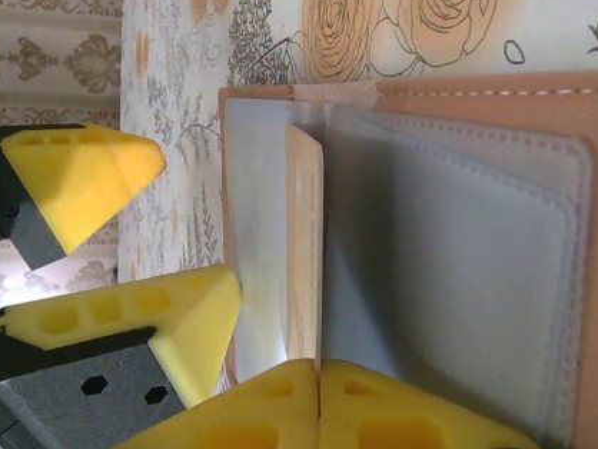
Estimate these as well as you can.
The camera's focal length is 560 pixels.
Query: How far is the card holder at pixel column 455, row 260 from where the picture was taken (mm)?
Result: That's 86 mm.
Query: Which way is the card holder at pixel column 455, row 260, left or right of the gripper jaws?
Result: My answer: right.
